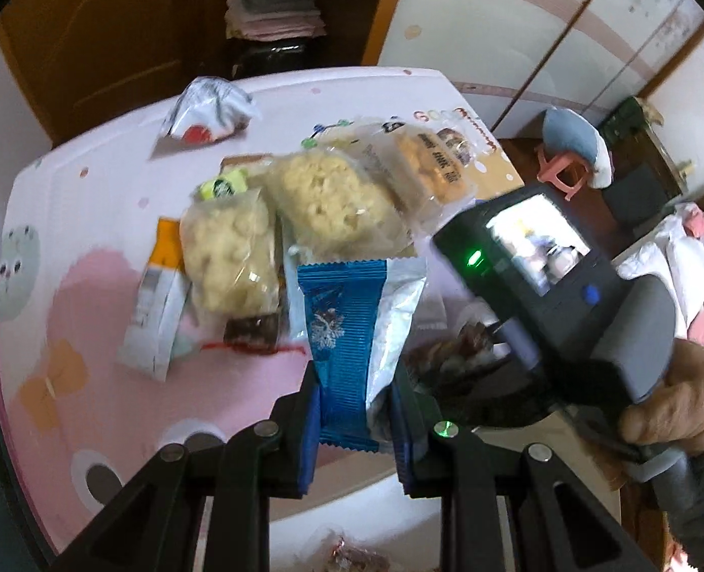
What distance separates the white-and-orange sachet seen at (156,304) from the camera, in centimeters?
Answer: 20.4 cm
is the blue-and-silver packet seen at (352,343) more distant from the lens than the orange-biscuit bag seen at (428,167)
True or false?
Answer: false
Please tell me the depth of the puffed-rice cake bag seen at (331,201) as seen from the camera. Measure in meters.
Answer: 0.211 m
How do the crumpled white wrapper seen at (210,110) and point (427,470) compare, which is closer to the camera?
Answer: point (427,470)
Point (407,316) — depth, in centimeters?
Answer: 10.5 cm
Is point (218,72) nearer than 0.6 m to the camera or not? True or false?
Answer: false
